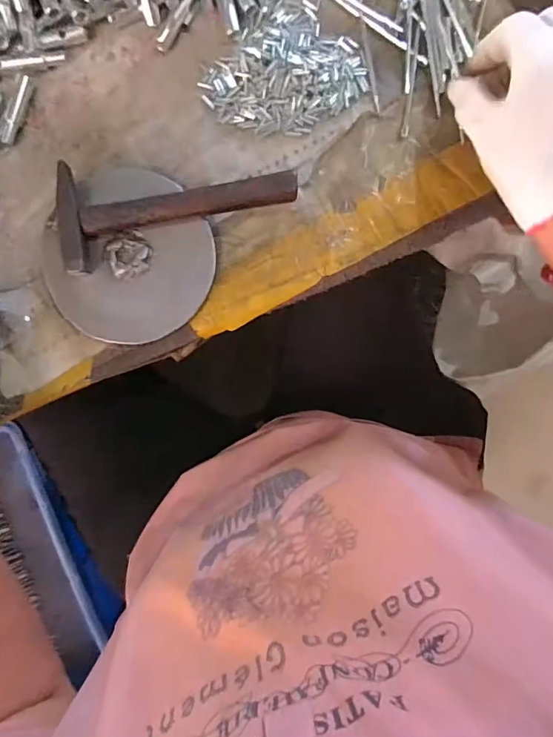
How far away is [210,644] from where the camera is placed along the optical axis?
0.260 m

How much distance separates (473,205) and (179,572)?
0.347 m

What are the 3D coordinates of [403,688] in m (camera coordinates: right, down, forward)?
(0.055, 0.139, 0.200)

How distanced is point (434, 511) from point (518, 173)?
213mm

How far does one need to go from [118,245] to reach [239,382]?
30.7cm

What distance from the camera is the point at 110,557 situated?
1.792ft

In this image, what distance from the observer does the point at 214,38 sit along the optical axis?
33.2 centimetres

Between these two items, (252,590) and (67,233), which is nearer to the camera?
(252,590)

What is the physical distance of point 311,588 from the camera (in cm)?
26.6

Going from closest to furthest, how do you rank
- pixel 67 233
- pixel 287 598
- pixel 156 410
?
pixel 287 598
pixel 67 233
pixel 156 410

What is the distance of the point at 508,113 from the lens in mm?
283

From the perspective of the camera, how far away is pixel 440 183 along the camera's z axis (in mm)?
356

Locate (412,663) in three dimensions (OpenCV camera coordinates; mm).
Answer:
(62, 135, 211)

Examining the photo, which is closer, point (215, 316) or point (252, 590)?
point (252, 590)

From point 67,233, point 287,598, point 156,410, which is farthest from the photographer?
point 156,410

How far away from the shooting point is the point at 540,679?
0.597 ft

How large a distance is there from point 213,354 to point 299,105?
321 millimetres

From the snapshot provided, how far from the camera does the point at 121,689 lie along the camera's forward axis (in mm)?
280

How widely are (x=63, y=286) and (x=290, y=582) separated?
0.264m

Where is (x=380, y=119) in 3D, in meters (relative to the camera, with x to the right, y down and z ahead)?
(0.079, -0.190, 0.352)

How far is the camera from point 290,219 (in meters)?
0.353

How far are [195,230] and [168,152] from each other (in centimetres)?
6.3

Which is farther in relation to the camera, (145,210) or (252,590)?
(145,210)
